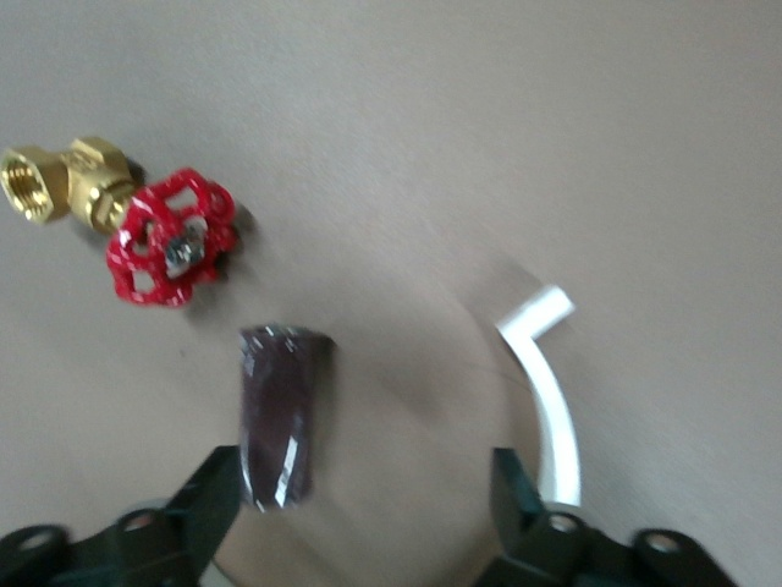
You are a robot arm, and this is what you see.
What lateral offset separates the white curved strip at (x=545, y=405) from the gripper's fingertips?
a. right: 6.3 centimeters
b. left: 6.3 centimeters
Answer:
a.
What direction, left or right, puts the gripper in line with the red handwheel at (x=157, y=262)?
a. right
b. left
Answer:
b.
